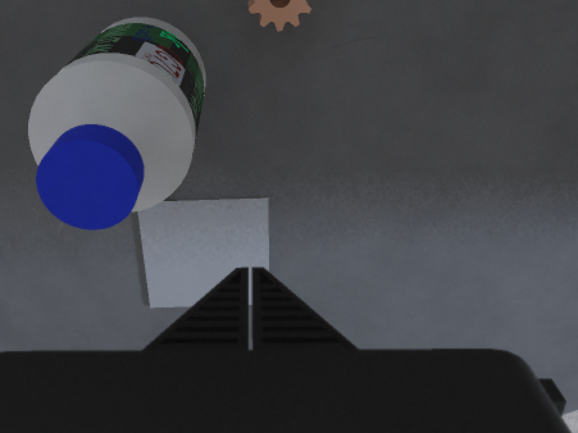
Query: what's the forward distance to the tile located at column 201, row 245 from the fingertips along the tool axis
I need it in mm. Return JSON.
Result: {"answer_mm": 158}
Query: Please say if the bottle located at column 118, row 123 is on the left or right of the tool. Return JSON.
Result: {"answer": "left"}
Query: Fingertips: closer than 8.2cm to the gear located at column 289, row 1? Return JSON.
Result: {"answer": false}
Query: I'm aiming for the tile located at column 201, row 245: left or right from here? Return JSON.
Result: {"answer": "left"}
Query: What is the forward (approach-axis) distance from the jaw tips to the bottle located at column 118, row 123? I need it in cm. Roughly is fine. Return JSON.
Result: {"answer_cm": 6}
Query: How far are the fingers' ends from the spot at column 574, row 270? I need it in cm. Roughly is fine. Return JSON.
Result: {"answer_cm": 27}
